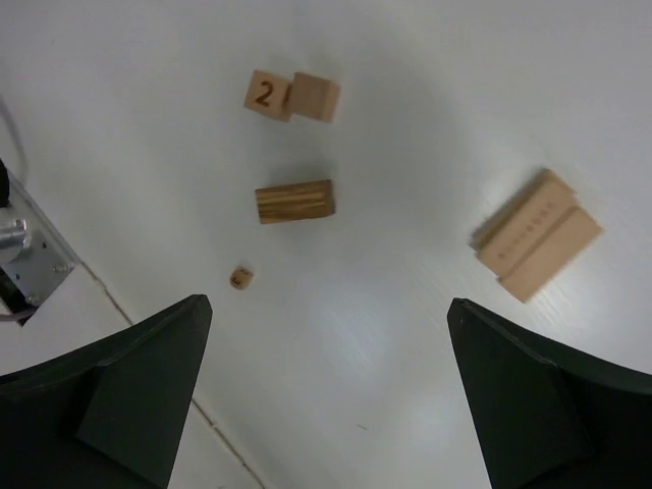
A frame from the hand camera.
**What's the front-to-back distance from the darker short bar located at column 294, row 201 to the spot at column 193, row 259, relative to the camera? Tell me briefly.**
Looks like 70 millimetres.

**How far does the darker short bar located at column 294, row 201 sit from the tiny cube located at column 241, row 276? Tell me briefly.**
Roughly 95 millimetres.

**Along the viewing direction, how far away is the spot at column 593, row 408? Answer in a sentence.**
It's about 67 millimetres away.

